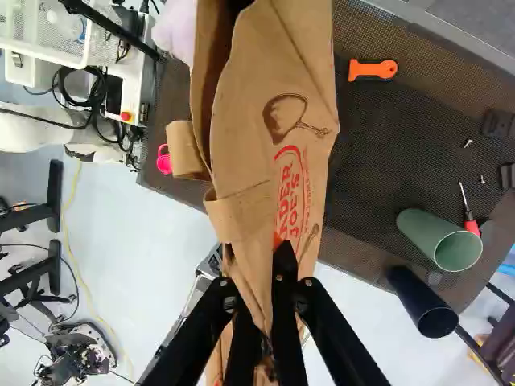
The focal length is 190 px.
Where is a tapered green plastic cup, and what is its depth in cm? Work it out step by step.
Location: (451, 247)
Edges: (428, 257), (446, 221)
Apparent span = sqrt((446 - 428)**2 + (257 - 221)**2) = 40 px
Physical span ~ 8.5 cm
Depth = focal length * physical span / apparent span = 190 * 8.5 / 40 = 40.4 cm
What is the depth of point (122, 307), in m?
1.631
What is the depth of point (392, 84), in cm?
44.7
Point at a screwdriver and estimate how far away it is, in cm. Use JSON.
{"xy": [467, 221], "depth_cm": 49.8}
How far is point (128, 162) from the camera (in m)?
0.833
